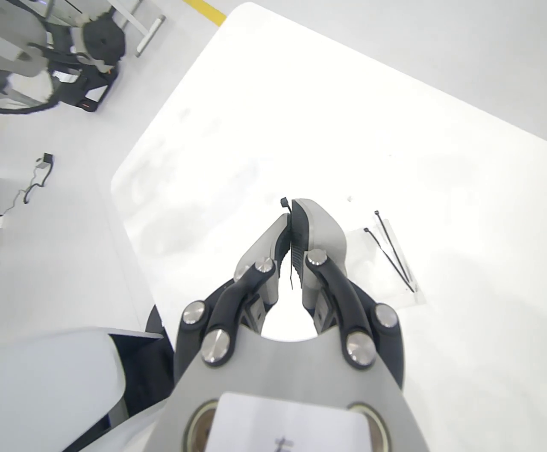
What is the distance between the camera and the spot at [87, 225]? -> About 185.3 cm.
Find the distance between the spot at [100, 387] and the camera. -> The spot at [100, 387] sits about 31.4 cm away.
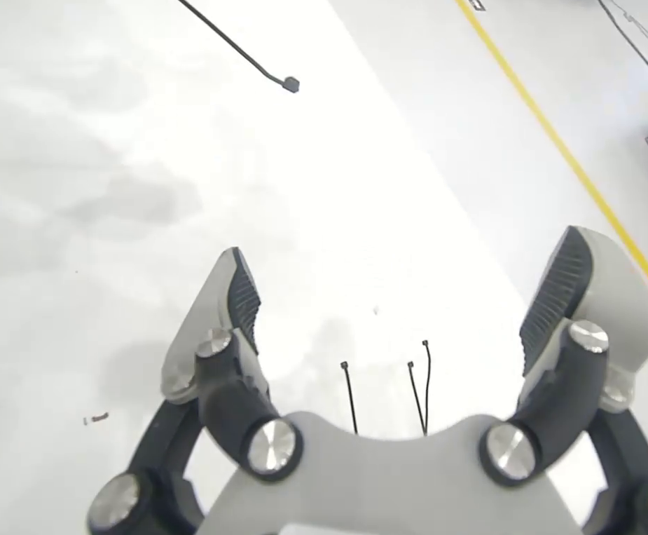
What is the distance between the camera and the spot at [180, 124]? -> About 32.1 cm.
Find the distance between the spot at [196, 172] and the camera. -> The spot at [196, 172] sits about 31.2 cm away.
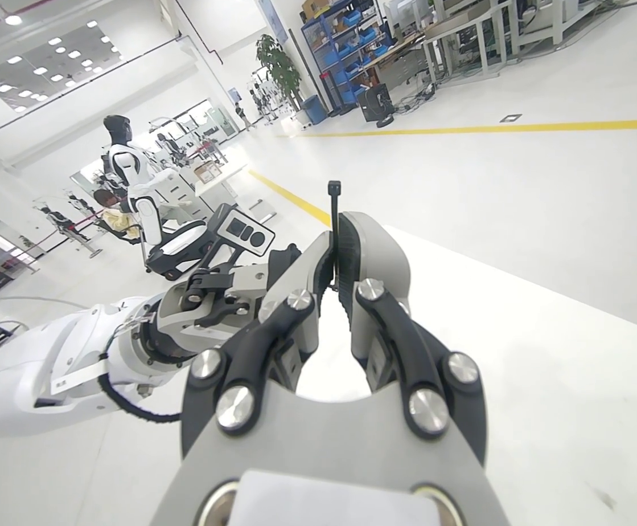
What is the distance between the camera and the spot at [155, 357]? -> About 28.1 cm.
Find the distance between the spot at [212, 122] and the camera. -> The spot at [212, 122] sits about 624.3 cm away.
